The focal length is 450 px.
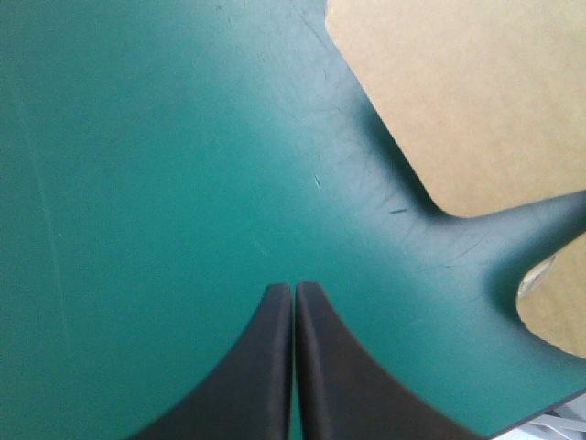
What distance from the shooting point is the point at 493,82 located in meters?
0.254

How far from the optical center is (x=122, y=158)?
0.305 meters

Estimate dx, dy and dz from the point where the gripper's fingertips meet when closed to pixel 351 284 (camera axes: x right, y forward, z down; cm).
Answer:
(3.5, 14.7, 2.0)

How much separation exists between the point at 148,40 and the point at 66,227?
13.8cm

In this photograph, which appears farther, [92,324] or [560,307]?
[92,324]

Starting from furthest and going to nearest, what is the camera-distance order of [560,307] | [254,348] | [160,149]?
[160,149] > [560,307] > [254,348]

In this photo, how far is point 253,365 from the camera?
0.079 metres

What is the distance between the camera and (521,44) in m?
0.252

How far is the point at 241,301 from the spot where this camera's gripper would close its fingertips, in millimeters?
167

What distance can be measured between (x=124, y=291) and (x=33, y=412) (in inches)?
4.08

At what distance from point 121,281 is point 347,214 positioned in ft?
0.506

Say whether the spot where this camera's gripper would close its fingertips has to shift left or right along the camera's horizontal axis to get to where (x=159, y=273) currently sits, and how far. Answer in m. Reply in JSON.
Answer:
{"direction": "left", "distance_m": 0.085}

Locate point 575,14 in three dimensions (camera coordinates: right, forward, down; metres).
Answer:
(0.154, 0.247, -0.099)

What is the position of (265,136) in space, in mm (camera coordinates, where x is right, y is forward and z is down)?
(-16, 285, -39)

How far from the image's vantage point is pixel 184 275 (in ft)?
0.950

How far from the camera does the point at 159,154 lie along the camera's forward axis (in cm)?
30.0

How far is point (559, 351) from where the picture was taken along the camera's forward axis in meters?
0.242

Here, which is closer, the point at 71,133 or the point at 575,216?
the point at 575,216

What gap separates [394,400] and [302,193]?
213 millimetres

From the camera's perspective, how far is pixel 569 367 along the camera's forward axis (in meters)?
0.240

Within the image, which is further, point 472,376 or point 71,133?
point 71,133

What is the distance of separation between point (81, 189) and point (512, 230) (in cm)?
27.1

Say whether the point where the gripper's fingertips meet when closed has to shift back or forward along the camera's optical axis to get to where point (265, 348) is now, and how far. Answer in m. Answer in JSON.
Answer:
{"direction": "back", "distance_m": 0.036}

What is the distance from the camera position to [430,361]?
25.5 centimetres

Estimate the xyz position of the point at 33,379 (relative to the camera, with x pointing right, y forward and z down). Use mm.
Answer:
(-172, 307, 122)

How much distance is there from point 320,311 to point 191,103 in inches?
8.99

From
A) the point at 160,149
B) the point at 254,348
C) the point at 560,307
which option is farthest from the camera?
the point at 160,149
